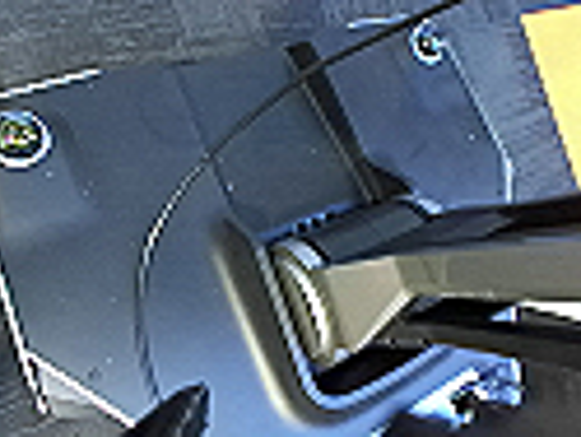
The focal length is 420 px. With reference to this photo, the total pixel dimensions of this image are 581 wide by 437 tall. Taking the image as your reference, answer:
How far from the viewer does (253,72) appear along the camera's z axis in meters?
0.564

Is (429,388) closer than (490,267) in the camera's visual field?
No

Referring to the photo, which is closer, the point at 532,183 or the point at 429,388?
the point at 429,388

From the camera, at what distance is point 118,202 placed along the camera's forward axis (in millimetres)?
406

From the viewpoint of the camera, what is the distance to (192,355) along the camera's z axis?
1.300 ft

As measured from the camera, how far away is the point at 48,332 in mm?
354

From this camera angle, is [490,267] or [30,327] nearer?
[490,267]

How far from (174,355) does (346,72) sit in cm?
41.7

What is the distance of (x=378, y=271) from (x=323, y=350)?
0.104 meters

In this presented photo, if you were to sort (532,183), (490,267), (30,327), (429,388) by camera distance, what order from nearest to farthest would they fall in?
(490,267) < (30,327) < (429,388) < (532,183)

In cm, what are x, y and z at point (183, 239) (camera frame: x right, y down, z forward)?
(-11.0, 2.2, 42.2)

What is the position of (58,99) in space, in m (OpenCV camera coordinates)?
(-0.235, -0.120, 0.407)

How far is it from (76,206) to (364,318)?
286 millimetres

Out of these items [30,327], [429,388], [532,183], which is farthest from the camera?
[532,183]

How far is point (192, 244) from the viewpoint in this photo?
0.425 metres

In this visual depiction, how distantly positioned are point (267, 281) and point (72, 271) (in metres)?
0.183

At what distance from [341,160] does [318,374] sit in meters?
0.270

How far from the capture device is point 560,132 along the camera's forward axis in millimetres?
1211

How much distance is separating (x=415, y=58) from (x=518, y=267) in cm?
47.9

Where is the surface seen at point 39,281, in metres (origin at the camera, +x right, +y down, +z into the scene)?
(-0.228, 0.057, 0.361)

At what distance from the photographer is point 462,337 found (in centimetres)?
27.2

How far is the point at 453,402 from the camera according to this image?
0.495m

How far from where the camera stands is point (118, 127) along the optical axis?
0.428 meters
